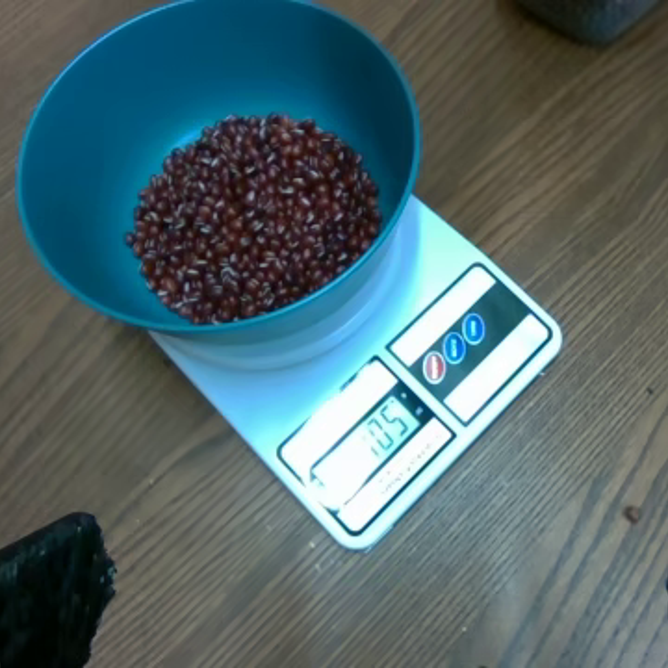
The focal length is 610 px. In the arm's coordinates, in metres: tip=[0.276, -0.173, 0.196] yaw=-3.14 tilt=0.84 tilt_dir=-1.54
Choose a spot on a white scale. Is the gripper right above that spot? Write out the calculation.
White scale: at (360, 399)
Where the gripper would land: (415, 569)
Offset right in the picture ≈ -0.027 m
Offset up in the picture ≈ 0.076 m
Picture right, in the arm's axes = (cos(yaw), sin(yaw)) = (cos(-3.14), sin(-3.14)) = (-1.000, -0.002)
Picture up, in the arm's axes = (-sin(yaw), cos(yaw)) = (0.002, -1.000)
Move = offset right × picture right + offset up × picture up = -0.027 × (-1.000, -0.002) + 0.076 × (0.002, -1.000) = (0.027, -0.076) m
Target = tip + move = (0.276, -0.173) + (0.027, -0.076) = (0.303, -0.249) m
Length of the move = √(0.027² + (-0.076)²) = 0.081 m
Lined up (within 0.02 m)? 0.081 ≥ 0.02, so no
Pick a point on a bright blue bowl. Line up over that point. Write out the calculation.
Bright blue bowl: at (208, 58)
Where the gripper would land: (415, 569)
Offset right in the picture ≈ -0.102 m
Offset up in the picture ≈ 0.232 m
Picture right, in the arm's axes = (cos(yaw), sin(yaw)) = (cos(-3.14), sin(-3.14)) = (-1.000, -0.002)
Picture up, in the arm's axes = (-sin(yaw), cos(yaw)) = (0.002, -1.000)
Move = offset right × picture right + offset up × picture up = -0.102 × (-1.000, -0.002) + 0.232 × (0.002, -1.000) = (0.102, -0.232) m
Target = tip + move = (0.276, -0.173) + (0.102, -0.232) = (0.378, -0.405) m
Length of the move = √(0.102² + (-0.232)²) = 0.253 m
Lined up before the move (within 0.02 m)? 0.253 ≥ 0.02, so no
